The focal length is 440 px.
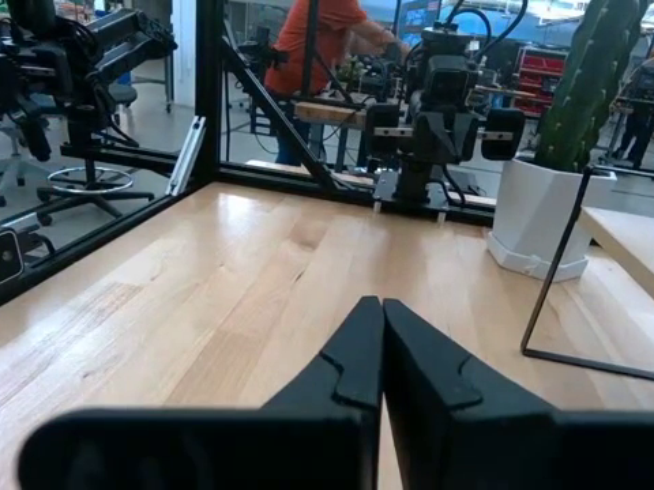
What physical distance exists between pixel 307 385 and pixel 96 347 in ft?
1.13

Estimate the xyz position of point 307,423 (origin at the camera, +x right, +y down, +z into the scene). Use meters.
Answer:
(-0.002, 0.014, 0.035)

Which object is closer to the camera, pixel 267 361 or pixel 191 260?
pixel 267 361

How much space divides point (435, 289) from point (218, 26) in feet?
1.74

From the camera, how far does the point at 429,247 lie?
61.9 centimetres

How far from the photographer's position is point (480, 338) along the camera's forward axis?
0.42 m

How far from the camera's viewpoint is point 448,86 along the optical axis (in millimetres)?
529

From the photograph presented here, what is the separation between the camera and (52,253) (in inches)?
18.64

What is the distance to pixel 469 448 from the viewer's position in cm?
5.2

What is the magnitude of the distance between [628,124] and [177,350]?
4.47 m

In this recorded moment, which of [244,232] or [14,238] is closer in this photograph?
[14,238]

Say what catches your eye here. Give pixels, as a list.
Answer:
- person (331, 55)

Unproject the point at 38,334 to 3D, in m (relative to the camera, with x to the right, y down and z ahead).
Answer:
(-0.231, 0.072, 0.361)

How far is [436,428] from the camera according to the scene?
6.4cm

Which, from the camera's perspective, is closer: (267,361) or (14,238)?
(267,361)

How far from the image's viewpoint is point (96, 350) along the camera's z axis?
350 millimetres

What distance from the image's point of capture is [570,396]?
0.36 metres

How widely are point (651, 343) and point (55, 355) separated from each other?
556mm
